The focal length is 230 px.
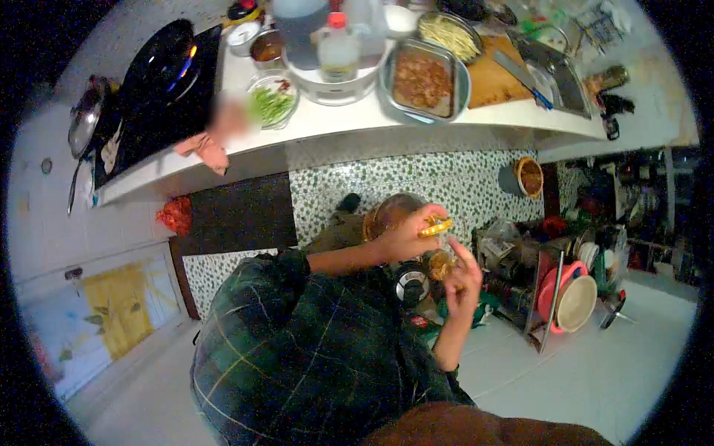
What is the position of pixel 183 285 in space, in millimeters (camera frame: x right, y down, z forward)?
(-1270, 496, 1247)

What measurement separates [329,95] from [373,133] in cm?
79.5

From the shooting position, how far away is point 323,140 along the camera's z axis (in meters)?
1.30

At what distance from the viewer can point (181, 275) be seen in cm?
123.7

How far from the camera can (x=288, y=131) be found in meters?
0.59

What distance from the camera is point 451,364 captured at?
376 millimetres

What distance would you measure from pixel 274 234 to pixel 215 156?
2.970ft

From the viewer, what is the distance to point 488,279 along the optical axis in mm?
1134

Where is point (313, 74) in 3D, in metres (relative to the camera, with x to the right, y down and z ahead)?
(-0.107, -0.337, 0.461)

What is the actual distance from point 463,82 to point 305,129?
1.514 feet

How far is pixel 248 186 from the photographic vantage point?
1303 mm

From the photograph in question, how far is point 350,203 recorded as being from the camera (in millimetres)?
1352

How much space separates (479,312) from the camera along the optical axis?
1061mm

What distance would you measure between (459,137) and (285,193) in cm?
118.2

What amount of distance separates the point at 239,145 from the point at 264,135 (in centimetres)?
8.4

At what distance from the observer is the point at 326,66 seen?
0.39m

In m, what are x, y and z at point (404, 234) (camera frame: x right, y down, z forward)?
(0.069, 0.025, 0.338)

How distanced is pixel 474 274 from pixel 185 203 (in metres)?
1.49
